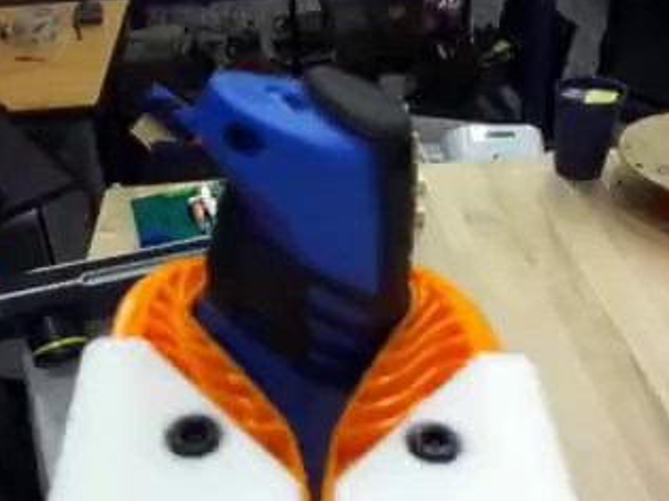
**Between pixel x=561, y=421 and pixel x=32, y=45, what's the distance (inches)? Tell me briefly.**
My estimate is 62.4 in.

**Let me check the distance from pixel x=464, y=198 to pixel x=71, y=313. Give it in inches. Tell me briefly.**
The distance is about 27.4 in.

**Depth of pixel x=32, y=45 from the viewer (inches)? Tell me briefly.**
About 70.3 in.

**Of pixel x=464, y=198 and pixel x=389, y=41, which has the smaller depth? Tell me briefly.**
Pretty sure it's pixel x=464, y=198.

**closest to cam between pixel x=71, y=313 and pixel x=580, y=219? Tell me briefly.**
pixel x=71, y=313

